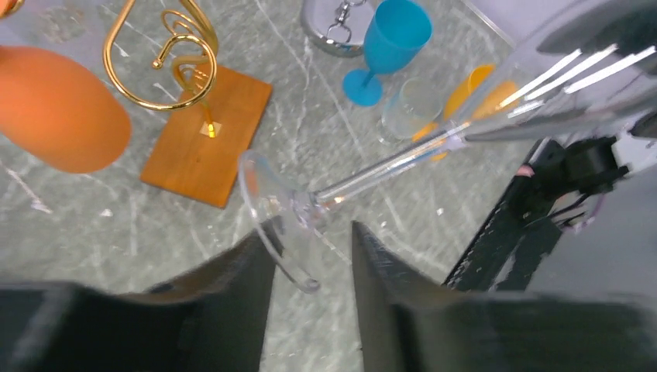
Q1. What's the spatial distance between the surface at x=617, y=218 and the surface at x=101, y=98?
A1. ~85.6 cm.

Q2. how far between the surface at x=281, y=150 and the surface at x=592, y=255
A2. ~59.7 cm.

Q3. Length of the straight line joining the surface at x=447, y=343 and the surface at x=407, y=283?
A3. ~4.2 cm.

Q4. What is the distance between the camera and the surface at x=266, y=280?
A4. ~11.5 cm.

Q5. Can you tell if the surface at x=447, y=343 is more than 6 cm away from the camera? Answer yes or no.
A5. No.

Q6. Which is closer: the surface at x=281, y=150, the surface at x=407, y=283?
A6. The surface at x=407, y=283.

